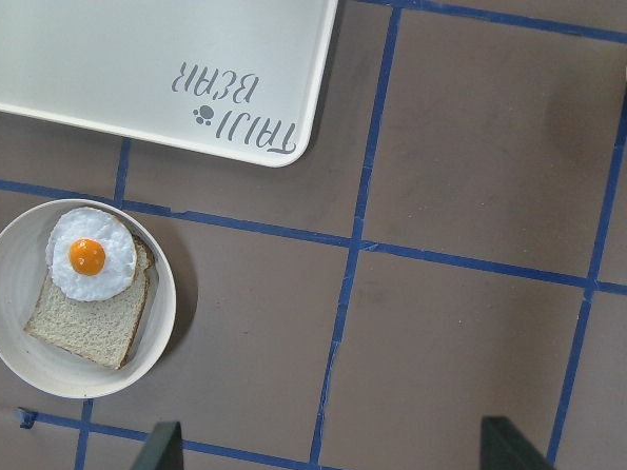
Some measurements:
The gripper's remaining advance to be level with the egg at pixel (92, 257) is 31.1 centimetres.
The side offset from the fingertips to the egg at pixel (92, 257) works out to 20.5 centimetres left.
